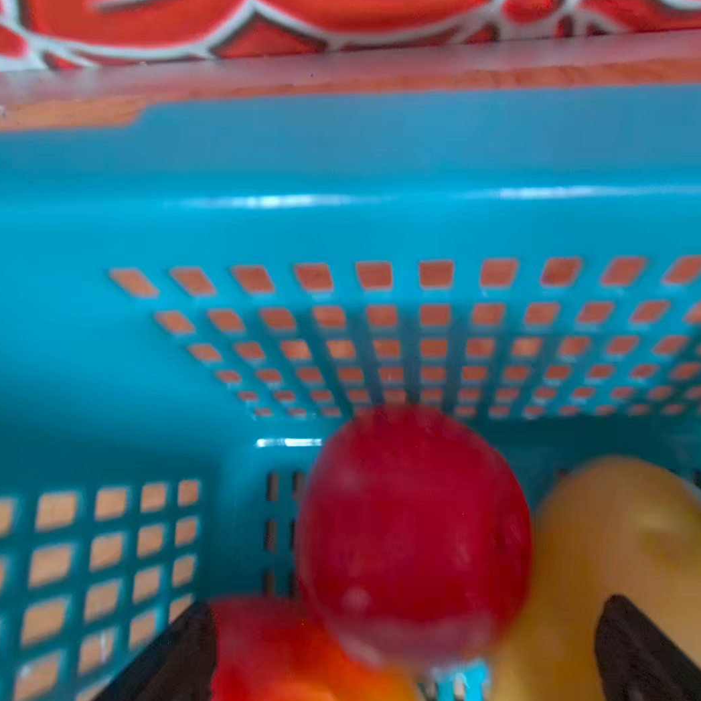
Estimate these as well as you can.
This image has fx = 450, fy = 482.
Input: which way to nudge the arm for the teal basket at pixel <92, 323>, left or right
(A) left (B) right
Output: (A) left
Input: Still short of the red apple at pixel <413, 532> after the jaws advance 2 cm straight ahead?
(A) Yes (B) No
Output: (B) No
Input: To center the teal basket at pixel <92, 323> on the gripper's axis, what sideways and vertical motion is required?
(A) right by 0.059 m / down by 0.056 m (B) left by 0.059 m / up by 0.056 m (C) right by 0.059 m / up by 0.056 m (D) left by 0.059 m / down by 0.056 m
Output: (B) left by 0.059 m / up by 0.056 m
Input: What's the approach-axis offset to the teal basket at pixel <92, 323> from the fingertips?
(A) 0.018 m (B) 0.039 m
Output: (A) 0.018 m
